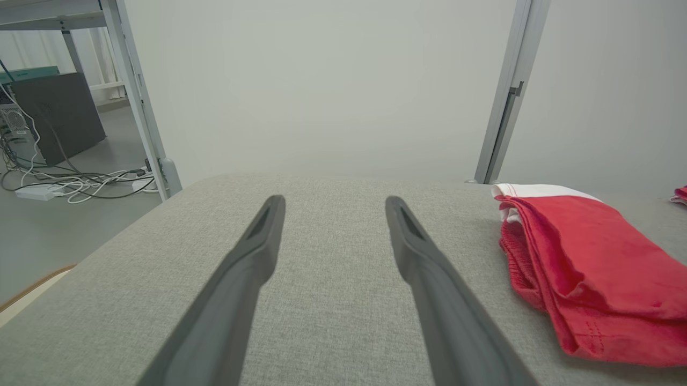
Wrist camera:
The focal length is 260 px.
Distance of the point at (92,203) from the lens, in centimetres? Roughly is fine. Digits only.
109
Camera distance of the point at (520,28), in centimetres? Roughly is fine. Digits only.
56
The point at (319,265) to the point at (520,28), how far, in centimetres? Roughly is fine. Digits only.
66
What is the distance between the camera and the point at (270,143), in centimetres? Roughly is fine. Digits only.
78
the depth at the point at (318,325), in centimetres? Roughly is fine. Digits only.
21
